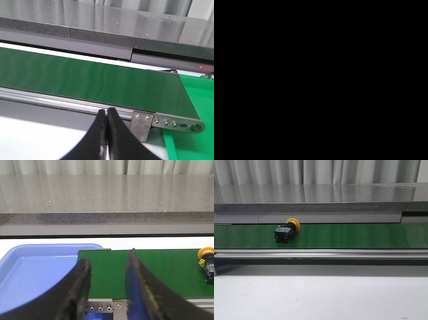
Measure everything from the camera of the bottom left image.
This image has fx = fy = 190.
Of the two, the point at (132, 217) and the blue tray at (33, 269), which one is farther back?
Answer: Farther: the point at (132, 217)
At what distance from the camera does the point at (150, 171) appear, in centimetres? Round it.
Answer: It's 107 centimetres away.
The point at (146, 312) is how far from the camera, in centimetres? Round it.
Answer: The camera is 8 centimetres from the point at (146, 312).
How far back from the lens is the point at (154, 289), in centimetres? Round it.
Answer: That's 8 centimetres.
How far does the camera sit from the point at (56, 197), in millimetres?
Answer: Roughly 731 millimetres from the viewpoint.
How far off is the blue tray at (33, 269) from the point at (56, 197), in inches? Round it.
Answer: About 13 inches, straight-line.
